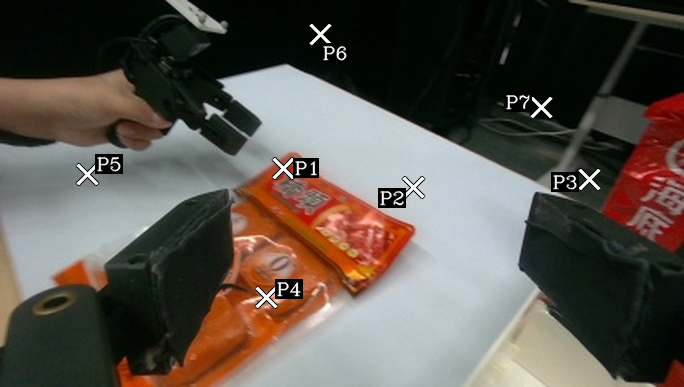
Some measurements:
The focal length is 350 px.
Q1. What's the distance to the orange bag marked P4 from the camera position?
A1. Around 26.7 cm

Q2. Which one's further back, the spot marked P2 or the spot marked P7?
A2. The spot marked P7

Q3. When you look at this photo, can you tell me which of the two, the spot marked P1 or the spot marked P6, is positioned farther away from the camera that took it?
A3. The spot marked P6

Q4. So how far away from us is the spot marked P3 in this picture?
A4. Around 157.9 cm

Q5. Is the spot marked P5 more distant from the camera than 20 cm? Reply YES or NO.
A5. YES

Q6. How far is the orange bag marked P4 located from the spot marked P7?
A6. Around 217.6 cm

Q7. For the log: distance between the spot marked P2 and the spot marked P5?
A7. Around 37.9 cm

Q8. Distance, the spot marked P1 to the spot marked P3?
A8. Around 167.8 cm

